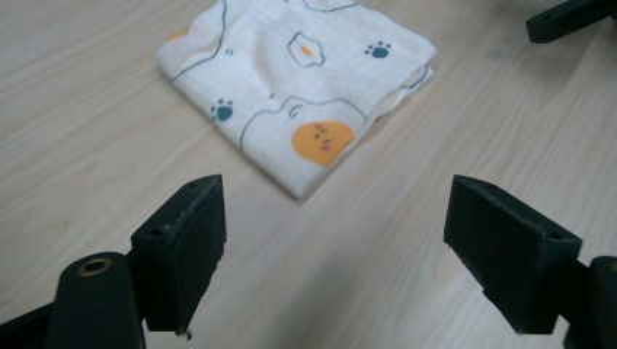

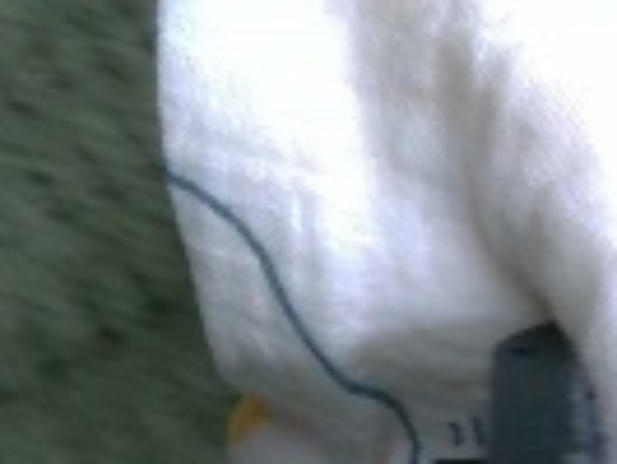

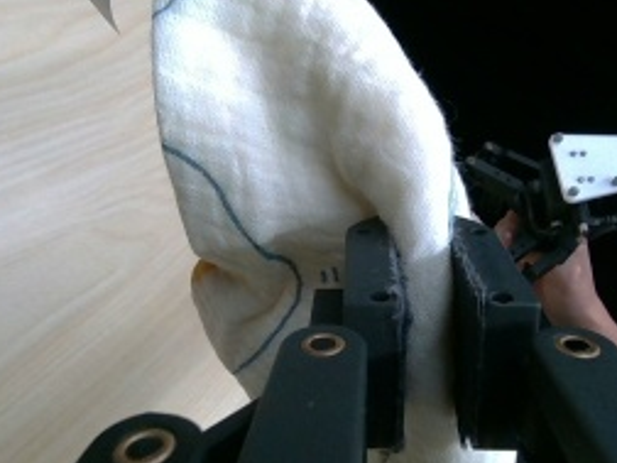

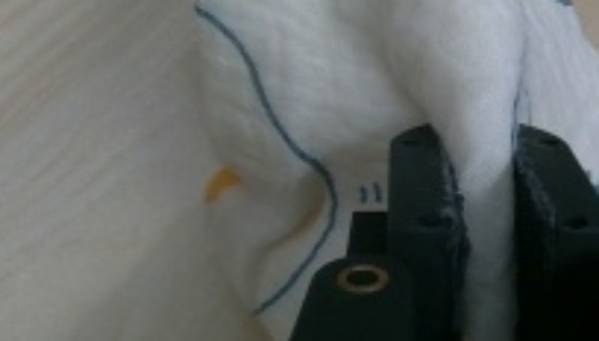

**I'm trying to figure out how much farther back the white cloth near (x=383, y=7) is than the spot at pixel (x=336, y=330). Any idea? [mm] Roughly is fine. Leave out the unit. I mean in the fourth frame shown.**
35

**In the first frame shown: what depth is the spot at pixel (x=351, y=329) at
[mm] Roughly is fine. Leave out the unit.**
142

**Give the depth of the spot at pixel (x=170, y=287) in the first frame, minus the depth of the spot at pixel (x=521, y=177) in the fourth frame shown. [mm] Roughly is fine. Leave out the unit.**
-21

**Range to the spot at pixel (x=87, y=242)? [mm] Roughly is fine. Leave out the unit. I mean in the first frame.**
159

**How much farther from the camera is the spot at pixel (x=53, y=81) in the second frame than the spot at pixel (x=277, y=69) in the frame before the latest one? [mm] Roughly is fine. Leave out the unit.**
118

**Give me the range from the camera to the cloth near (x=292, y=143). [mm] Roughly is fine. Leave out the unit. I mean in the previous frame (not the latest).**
104

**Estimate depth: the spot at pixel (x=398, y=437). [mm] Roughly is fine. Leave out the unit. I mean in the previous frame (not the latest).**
83

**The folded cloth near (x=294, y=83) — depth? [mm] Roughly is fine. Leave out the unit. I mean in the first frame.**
204

